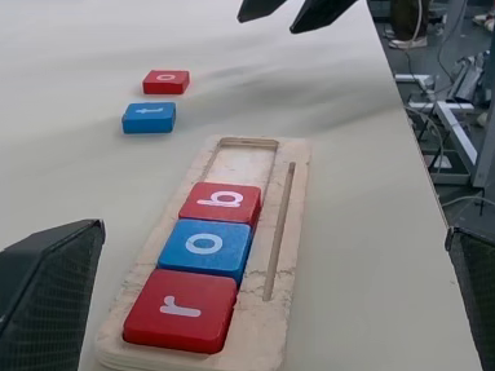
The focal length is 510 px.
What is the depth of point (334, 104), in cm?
33.9
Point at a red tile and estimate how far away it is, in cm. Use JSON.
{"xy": [181, 310], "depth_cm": 15.6}
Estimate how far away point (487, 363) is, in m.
0.087
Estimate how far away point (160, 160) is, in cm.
27.0
